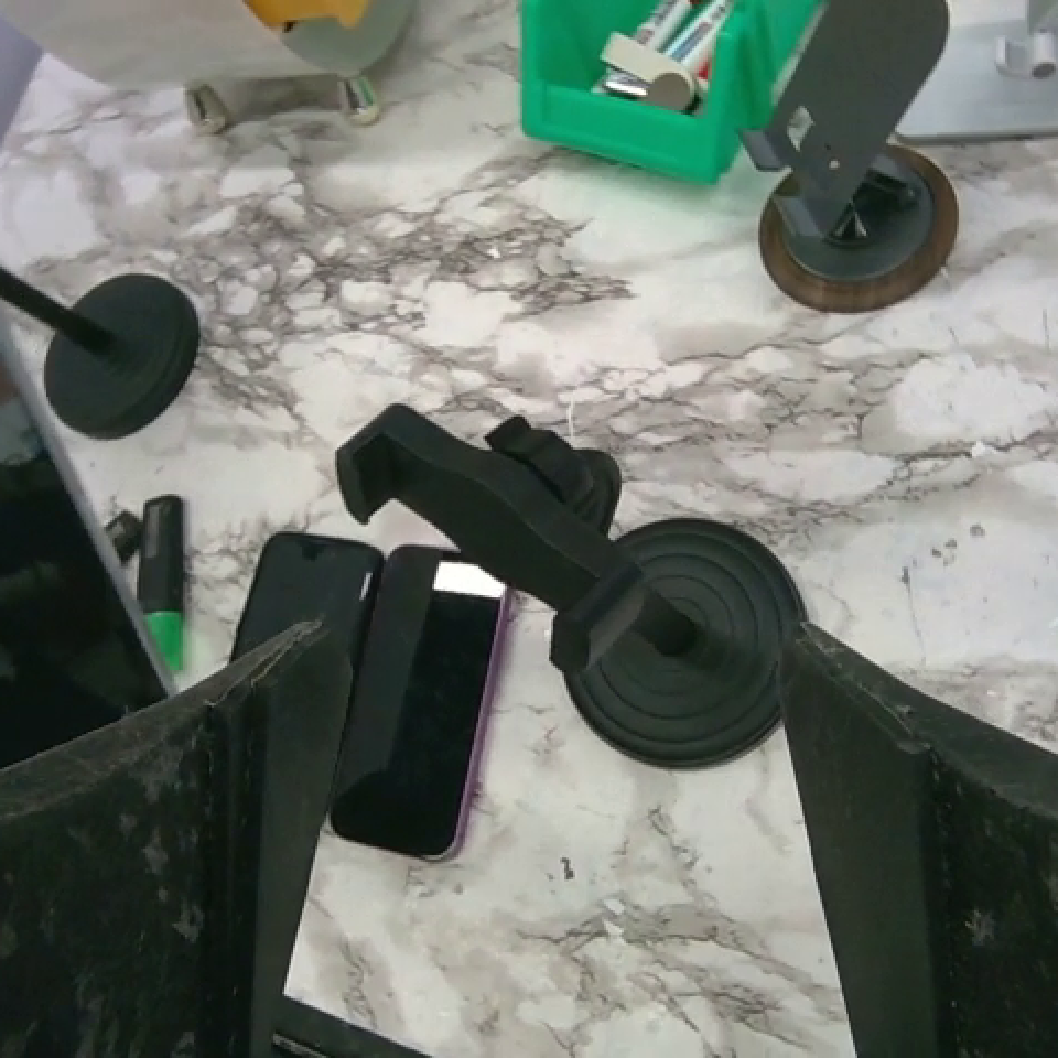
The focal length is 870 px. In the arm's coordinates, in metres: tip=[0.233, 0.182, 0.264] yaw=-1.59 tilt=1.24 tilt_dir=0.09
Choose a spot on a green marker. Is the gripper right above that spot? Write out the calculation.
Green marker: at (159, 585)
Where the gripper would land: (760, 770)
Gap right in the picture ≈ -0.320 m
Gap up in the picture ≈ 0.111 m
Picture right, in the arm's axes = (cos(yaw), sin(yaw)) = (cos(-1.59), sin(-1.59)) = (-0.019, -1.000)
Picture up, in the arm's axes = (-sin(yaw), cos(yaw)) = (1.000, -0.019)
Move = gap right × picture right + gap up × picture up = -0.320 × (-0.019, -1.000) + 0.111 × (1.000, -0.019) = (0.117, 0.318) m
Target = tip + move = (0.233, 0.182) + (0.117, 0.318) = (0.350, 0.500) m
Distance to move = √(0.117² + 0.318²) = 0.339 m
Lined up (within 0.02 m)? 0.339 ≥ 0.02, so no
